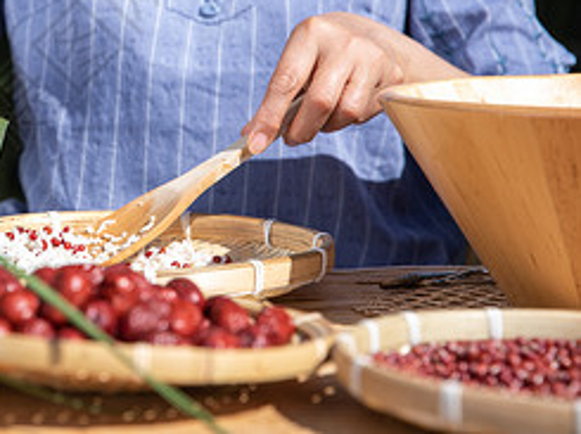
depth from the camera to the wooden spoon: 1.52 m
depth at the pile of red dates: 1.18 m
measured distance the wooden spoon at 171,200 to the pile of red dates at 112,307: 0.34 m
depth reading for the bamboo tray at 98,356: 1.13 m
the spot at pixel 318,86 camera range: 1.51 m
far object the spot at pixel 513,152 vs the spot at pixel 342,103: The spot at pixel 342,103
